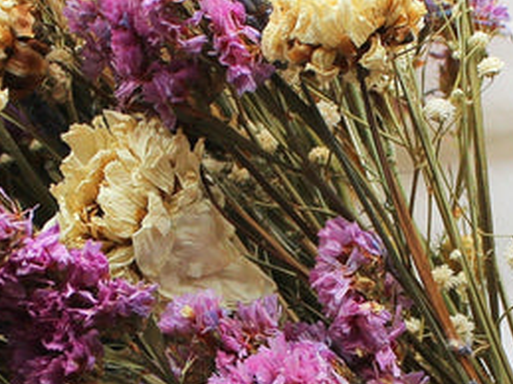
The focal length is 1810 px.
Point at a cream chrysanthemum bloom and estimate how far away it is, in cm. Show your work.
Location: (151, 210)
Edge pixels: (68, 133), (258, 297)
Size in the image = sqrt((258 - 68)^2 + (297 - 133)^2) = 251 px
Actual size ≈ 6.2 cm
Depth = focal length * actual size / size in the image = 1810 * 6.2 / 251 = 44.7 cm
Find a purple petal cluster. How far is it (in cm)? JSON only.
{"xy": [133, 2], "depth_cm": 43.8}
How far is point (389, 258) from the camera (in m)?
0.464
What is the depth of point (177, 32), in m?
0.436
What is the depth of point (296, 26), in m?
0.416
